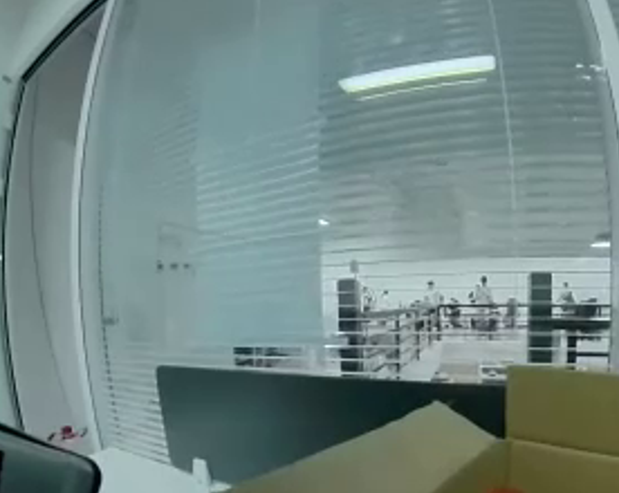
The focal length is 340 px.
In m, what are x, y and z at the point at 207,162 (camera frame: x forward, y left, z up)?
(0.765, 0.222, 0.187)

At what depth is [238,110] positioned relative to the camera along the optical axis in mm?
737

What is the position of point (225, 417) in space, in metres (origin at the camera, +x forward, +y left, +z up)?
(0.587, 0.171, -0.315)

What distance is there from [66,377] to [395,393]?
82.39 inches

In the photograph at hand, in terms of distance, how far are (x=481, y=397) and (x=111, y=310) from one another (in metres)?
0.944

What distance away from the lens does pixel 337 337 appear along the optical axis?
58.2cm

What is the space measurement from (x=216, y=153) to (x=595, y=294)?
757 millimetres

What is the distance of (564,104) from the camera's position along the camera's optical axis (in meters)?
0.434

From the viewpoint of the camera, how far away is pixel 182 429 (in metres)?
0.639

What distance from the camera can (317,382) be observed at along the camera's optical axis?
506 millimetres

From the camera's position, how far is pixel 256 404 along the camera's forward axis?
0.556 meters

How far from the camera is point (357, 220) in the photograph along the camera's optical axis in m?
0.586

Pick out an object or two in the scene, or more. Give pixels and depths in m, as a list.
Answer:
- cardboard box (617, 422): 0.205 m

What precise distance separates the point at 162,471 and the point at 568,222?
94.1cm

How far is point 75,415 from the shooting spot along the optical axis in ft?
5.534

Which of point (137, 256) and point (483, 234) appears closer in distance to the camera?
point (483, 234)

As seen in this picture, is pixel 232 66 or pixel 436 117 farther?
pixel 232 66

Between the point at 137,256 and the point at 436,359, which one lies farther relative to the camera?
the point at 137,256
